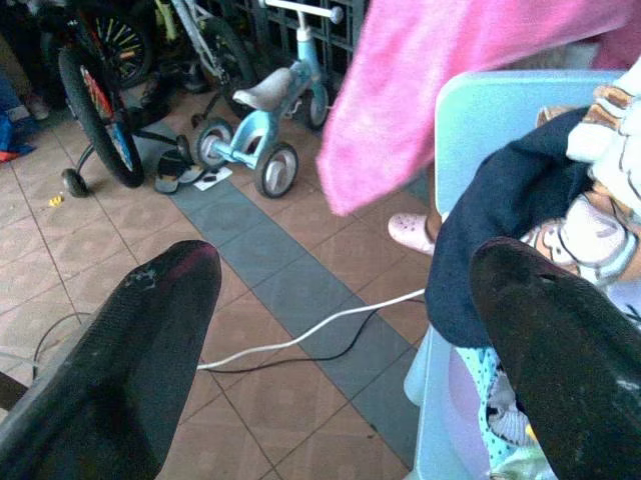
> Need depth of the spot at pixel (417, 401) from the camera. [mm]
Roughly 773 mm.
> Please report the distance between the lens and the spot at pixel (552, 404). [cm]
It's roughly 7.0 cm from the lens.
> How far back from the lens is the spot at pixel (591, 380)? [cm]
It's roughly 6.1 cm from the lens.
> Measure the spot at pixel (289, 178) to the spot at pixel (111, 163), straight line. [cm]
48.5 cm
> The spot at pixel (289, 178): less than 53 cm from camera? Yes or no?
no
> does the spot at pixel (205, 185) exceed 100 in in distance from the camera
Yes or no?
no
